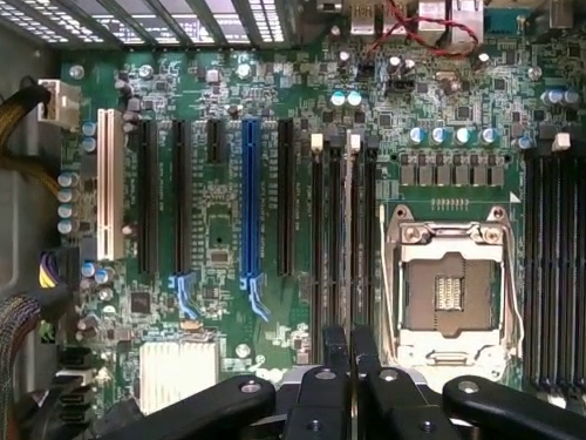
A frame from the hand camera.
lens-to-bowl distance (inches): Bowl not visible
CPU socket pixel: (449, 288)
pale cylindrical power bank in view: No
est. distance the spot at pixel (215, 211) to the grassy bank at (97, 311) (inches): Grassy bank not found
